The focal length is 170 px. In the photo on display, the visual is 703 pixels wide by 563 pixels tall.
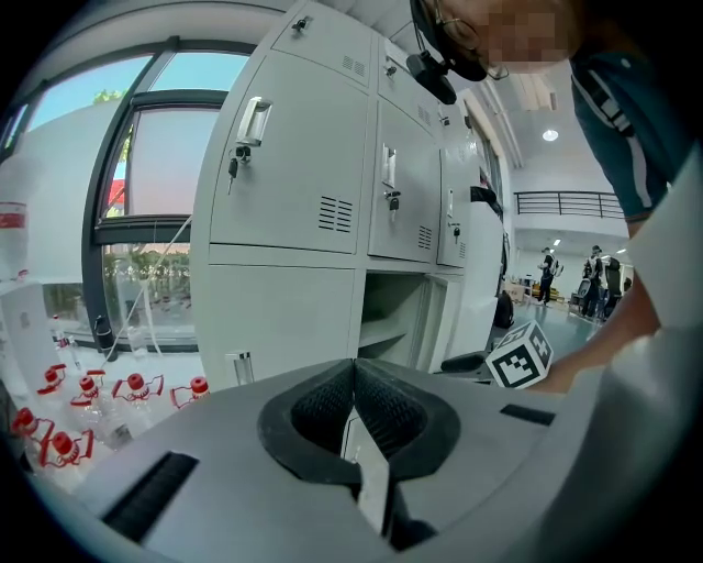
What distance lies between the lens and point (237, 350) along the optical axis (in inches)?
9.47

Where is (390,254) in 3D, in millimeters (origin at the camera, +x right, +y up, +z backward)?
(94, 62, -392)

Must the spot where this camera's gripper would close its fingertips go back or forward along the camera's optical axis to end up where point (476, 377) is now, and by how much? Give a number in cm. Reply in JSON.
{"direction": "forward", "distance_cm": 9.9}

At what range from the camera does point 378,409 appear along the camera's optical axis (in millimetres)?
76

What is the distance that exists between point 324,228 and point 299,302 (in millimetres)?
146

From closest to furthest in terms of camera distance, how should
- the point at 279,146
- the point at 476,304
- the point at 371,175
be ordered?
the point at 279,146 → the point at 371,175 → the point at 476,304

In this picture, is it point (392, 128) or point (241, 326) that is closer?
point (241, 326)

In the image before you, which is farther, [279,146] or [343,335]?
[343,335]

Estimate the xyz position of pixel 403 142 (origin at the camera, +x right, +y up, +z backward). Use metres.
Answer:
(0.145, 0.386, -0.374)

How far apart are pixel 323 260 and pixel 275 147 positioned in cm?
22.0

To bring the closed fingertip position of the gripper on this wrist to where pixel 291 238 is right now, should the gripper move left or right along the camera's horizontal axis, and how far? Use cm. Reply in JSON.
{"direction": "left", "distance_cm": 11.0}

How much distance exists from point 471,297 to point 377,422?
34.01 inches

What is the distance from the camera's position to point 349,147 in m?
0.296

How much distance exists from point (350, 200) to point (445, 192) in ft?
1.361

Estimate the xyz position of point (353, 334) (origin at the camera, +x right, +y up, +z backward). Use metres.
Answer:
(0.003, -0.126, -0.372)

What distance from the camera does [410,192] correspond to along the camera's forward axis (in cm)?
40.7

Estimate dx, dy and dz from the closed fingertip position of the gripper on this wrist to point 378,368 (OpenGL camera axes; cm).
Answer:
(0.8, 0.2, 2.1)

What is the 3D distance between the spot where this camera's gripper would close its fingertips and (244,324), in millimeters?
231

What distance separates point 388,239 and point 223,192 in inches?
13.34

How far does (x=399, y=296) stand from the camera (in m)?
0.628

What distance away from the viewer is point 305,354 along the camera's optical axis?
313 millimetres

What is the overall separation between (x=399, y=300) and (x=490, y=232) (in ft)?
2.149

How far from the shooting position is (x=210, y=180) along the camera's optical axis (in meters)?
0.183

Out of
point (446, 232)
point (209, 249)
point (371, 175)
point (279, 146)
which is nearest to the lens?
point (209, 249)

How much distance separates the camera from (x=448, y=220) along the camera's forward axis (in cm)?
52.5

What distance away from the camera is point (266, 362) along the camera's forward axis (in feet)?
0.888

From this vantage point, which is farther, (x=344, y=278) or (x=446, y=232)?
(x=446, y=232)
